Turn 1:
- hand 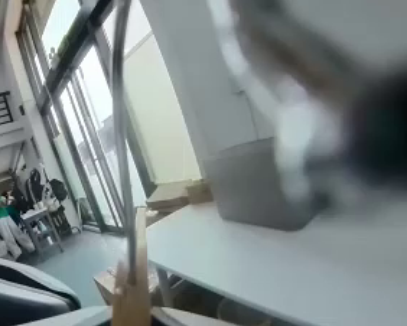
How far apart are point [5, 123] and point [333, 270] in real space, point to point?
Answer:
5.74 m
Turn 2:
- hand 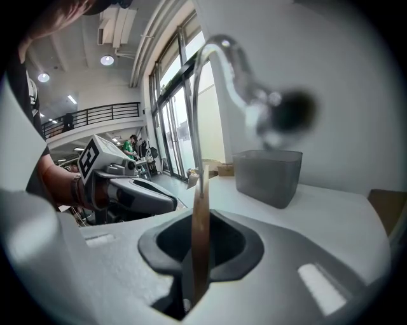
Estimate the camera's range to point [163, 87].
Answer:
2.33 m
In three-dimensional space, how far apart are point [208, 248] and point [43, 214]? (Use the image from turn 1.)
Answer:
3.27 m
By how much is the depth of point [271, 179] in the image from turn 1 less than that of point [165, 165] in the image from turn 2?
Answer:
3.15 m
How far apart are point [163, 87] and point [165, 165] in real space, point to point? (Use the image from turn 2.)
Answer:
2.83 m
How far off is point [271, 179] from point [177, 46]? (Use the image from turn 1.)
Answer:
0.99 m
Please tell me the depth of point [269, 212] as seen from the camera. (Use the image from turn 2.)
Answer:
0.37 m
